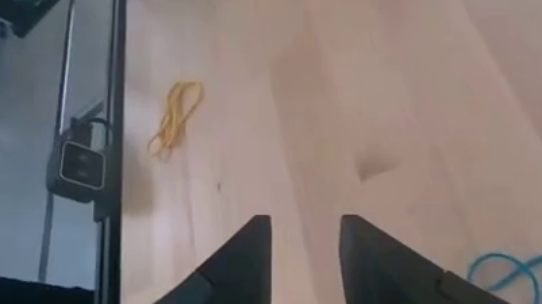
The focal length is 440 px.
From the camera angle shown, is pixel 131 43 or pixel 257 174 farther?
pixel 131 43

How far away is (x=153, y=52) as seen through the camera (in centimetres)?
48.1

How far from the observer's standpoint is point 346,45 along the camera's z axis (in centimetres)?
31.3

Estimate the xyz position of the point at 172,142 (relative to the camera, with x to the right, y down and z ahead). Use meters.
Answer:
(-0.090, -0.008, 0.399)

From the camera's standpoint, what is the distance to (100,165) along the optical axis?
42.5cm

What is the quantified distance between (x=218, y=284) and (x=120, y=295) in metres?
0.34

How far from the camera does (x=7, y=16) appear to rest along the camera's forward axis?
741 mm

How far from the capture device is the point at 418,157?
250 millimetres

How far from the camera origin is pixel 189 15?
46.0cm

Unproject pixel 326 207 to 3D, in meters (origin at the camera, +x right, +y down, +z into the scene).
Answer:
(0.034, 0.035, 0.274)

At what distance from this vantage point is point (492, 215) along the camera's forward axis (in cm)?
21.5

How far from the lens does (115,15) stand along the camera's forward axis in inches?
22.47

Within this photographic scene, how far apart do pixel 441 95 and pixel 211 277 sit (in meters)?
0.22

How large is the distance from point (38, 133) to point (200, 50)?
96.24 inches

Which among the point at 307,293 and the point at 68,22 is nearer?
the point at 307,293

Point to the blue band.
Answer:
(534, 281)

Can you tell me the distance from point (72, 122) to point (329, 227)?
0.997 ft

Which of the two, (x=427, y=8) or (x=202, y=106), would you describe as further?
(x=202, y=106)
